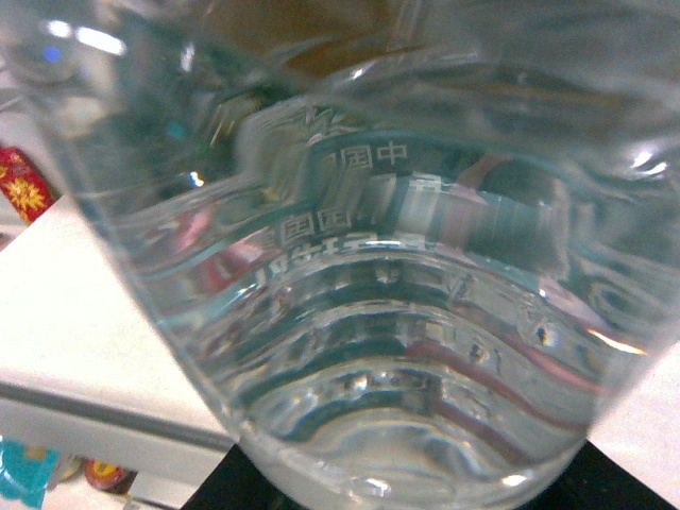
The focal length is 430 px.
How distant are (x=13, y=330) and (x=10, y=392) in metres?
0.043

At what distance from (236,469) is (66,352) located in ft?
0.729

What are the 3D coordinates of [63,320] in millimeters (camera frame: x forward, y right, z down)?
(252, -171, 33)

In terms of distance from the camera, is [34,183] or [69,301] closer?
[69,301]

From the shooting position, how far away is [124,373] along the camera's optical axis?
0.735 feet

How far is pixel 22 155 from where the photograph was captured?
575 millimetres

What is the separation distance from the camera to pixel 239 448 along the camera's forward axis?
0.072 meters

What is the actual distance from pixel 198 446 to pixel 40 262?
186 mm

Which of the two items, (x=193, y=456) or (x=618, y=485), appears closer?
(x=618, y=485)

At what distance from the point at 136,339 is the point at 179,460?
0.243 ft

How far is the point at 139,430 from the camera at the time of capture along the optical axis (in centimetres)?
20.6

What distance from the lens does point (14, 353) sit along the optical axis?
23.8 cm

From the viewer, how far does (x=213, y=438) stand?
0.653 feet

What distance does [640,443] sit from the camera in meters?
0.178

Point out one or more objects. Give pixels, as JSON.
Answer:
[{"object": "water bottle", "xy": [361, 276]}]

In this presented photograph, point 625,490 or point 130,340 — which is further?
point 130,340

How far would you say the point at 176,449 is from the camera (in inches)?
7.93

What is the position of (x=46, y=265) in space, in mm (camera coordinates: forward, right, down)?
(286, -205, 0)
